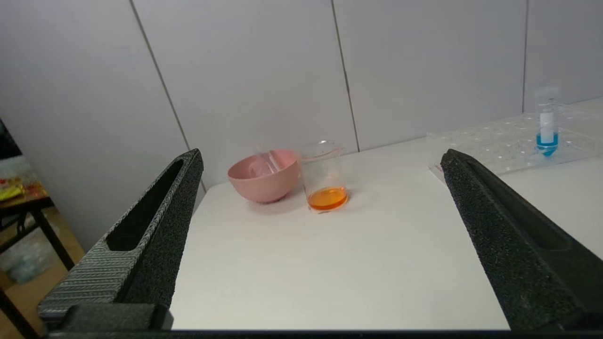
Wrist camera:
Q1. What distance is the surface at x=358, y=120 from the camera at?
A1. 72.3 cm.

Q2. What distance is the surface at x=524, y=265 from the camera at?
A2. 7.5 cm.

Q3. What distance is the surface at x=136, y=54 from the camera at?
A3. 64.7 cm.

Q4. What distance is the surface at x=196, y=142 from the camera at?
A4. 73.5 cm.

Q5. What distance is the surface at x=351, y=107 from the camera at?
A5. 71.0 cm.

Q6. What distance is the surface at x=346, y=31 from the camera at?
A6. 64.3 cm.

Q7. What distance is the surface at x=82, y=153 from the camera at?
A7. 73.5 cm.

Q8. What's the spatial distance between the surface at x=196, y=142 and the surface at x=136, y=54?
A8. 22.6 cm.

